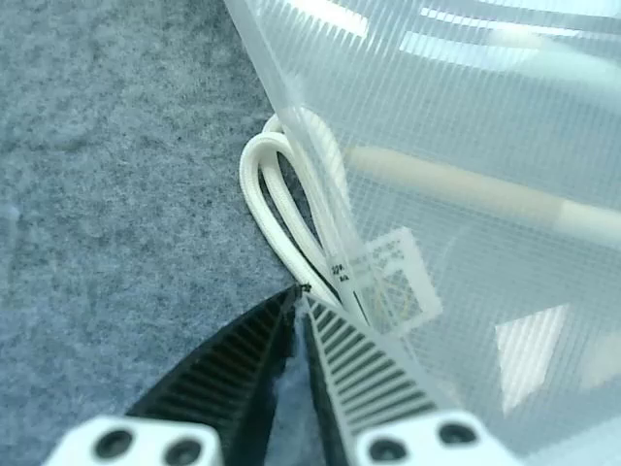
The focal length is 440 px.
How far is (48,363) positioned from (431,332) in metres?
0.12

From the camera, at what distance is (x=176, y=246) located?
142 millimetres

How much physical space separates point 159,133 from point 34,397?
0.09 m

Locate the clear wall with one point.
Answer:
(466,116)

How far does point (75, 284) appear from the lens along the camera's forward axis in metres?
0.14

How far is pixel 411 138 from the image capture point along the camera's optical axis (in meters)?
0.14

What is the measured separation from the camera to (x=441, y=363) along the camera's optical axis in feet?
0.43

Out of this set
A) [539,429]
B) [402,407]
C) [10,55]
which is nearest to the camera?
[402,407]

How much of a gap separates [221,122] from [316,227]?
0.154ft

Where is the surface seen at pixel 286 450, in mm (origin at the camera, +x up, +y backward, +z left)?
(-63, -129, 7)

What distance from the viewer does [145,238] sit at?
0.468 feet

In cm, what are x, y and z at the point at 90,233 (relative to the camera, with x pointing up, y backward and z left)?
(0.0, -14.4, 7.2)

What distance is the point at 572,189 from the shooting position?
0.444ft

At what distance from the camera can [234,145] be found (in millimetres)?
143

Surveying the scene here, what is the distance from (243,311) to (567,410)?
0.10 meters

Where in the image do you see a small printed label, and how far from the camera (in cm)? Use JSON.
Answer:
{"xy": [388, 277], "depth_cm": 13.3}

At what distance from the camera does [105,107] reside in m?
0.15

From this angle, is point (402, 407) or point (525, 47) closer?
point (402, 407)

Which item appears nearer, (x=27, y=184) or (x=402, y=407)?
(x=402, y=407)
